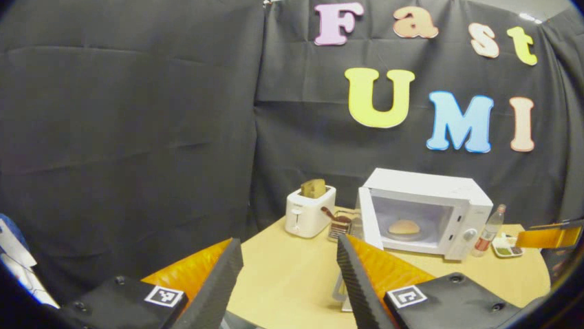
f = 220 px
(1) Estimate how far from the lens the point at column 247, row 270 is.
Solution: around 56.8 cm
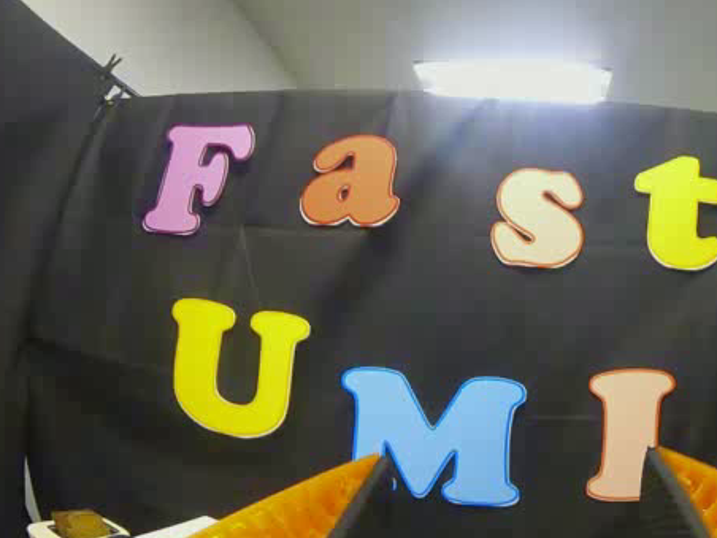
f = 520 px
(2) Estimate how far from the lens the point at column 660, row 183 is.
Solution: around 89.9 cm
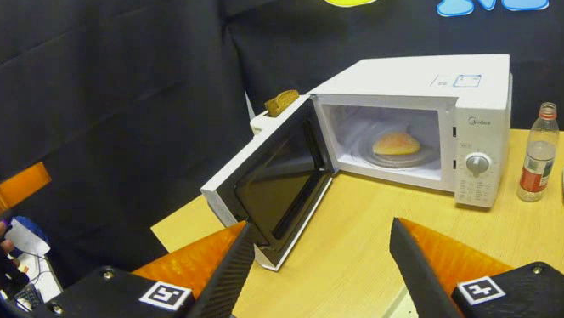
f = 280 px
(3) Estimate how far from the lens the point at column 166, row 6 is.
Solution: around 99.8 cm
